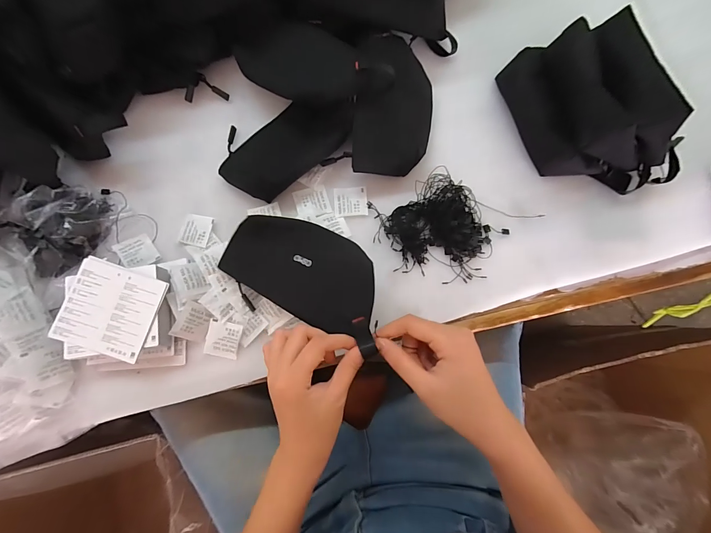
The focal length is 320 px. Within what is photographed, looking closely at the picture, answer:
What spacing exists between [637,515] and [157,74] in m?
1.24

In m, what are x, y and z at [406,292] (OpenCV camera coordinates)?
(0.062, 0.032, 0.397)

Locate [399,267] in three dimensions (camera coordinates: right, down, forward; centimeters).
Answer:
(5.5, 0.1, 40.1)

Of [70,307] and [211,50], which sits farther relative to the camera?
[211,50]

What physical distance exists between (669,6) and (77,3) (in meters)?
0.77

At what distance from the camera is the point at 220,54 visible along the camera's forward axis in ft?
1.47

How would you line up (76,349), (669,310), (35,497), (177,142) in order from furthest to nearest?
1. (35,497)
2. (669,310)
3. (177,142)
4. (76,349)

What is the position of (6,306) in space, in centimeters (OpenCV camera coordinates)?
(-38.0, 4.3, 35.2)

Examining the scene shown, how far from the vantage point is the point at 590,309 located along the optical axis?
109.7 centimetres

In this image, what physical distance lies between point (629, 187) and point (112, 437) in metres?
0.86

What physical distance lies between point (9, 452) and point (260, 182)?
401mm

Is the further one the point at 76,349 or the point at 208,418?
the point at 208,418

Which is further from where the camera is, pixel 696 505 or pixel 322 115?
pixel 696 505

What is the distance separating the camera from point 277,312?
0.38 metres

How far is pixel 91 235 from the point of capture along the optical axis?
15.55 inches

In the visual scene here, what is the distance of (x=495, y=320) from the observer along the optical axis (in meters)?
0.40

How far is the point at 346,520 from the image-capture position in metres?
0.35

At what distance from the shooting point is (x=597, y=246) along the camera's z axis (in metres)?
0.41

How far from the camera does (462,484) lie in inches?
15.22

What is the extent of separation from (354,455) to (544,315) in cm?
30.1

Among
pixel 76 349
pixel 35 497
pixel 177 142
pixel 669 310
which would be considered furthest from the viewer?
pixel 35 497

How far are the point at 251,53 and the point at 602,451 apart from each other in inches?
47.73

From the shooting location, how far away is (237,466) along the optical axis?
1.412ft
